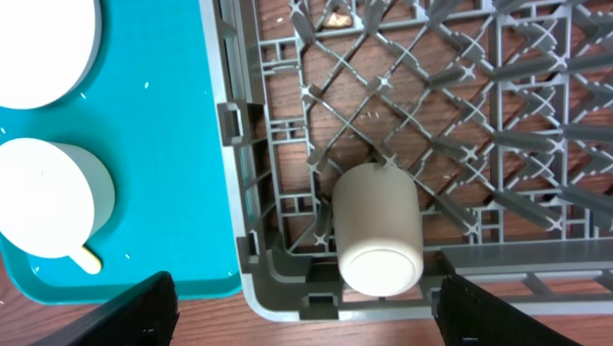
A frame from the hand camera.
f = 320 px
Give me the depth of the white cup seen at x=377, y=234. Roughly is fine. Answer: ~21 cm
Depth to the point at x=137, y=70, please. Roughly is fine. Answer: ~32 cm
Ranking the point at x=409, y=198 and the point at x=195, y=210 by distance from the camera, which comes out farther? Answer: The point at x=195, y=210
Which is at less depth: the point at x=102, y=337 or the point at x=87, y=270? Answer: The point at x=102, y=337
